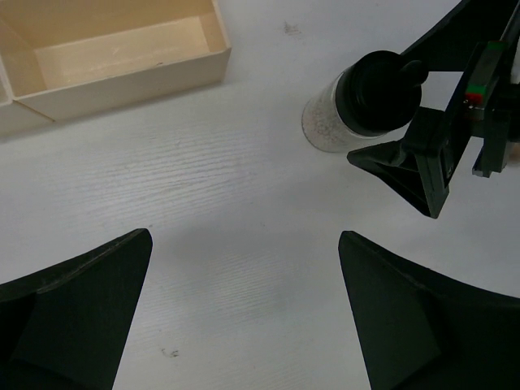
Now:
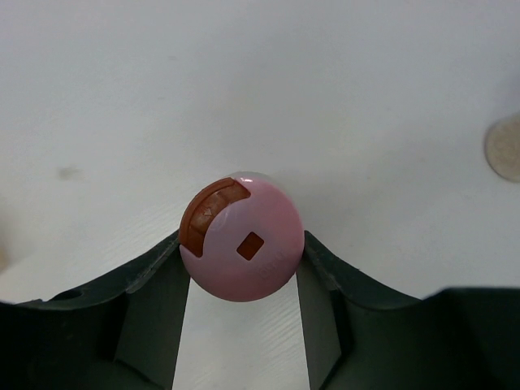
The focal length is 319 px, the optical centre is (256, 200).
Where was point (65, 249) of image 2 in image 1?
[272, 87]
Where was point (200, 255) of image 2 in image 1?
moved
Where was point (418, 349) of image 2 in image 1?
on the gripper
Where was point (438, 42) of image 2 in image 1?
out of view
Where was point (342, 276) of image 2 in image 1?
on the gripper
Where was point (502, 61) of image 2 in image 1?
out of view
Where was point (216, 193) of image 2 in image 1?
moved
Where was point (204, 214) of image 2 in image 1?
moved
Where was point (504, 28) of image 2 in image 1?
out of view
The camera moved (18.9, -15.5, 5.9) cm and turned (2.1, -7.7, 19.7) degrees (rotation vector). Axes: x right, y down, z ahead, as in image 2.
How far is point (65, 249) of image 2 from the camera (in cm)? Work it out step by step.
Match in image 1: (272, 87)
Lens distortion: small
With the camera's turn undone = (272, 87) rotated by (-2.1, 7.7, -19.7) degrees = (277, 93)
Parallax in x = 277 - 65 = 212 px
Pixels from centre = 277 - 256 = 21 px
Depth = (focal length * move right - pixels from centre * move ahead) / parallax = (319 * 18.9 - 21 * 5.9) / 212 = (6029.1 - 123.9) / 212 = 5905.2 / 212 = 27.9 cm
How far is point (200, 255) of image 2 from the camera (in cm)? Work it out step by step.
Match in image 1: it moved, so can't triangulate
Depth ≈ 12.0 cm
